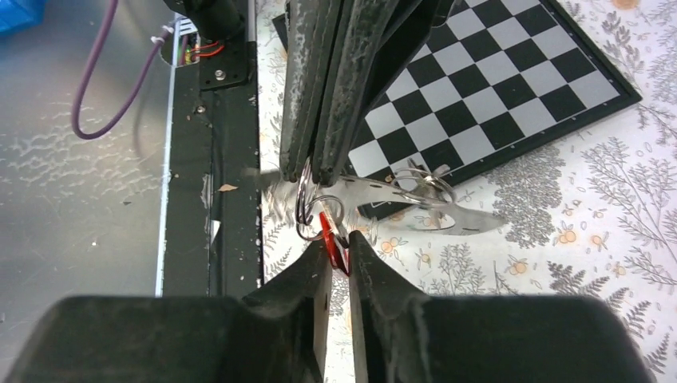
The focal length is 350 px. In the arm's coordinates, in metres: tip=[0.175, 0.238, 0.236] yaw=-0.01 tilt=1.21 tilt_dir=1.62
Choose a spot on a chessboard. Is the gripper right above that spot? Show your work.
Chessboard: at (508, 81)
Going straight down, the gripper lands at: (378, 282)
Offset right in the image ≈ 0.156 m
Offset up in the image ≈ 0.214 m
Image right, in the arm's axes = (cos(yaw), sin(yaw)) = (cos(-0.01), sin(-0.01)) = (1.000, -0.010)
Image up, in the arm's axes = (-sin(yaw), cos(yaw)) = (0.010, 1.000)
Move = offset right * image right + offset up * image up = 0.156 * (1.000, -0.010) + 0.214 * (0.010, 1.000) = (0.158, 0.212) m
Goal = tip + move = (0.175, 0.238) + (0.158, 0.212) = (0.333, 0.450) m
Length of the move = sqrt(0.158^2 + 0.212^2) = 0.264 m
Lined up (within 0.02 m)? 0.264 >= 0.02, so no
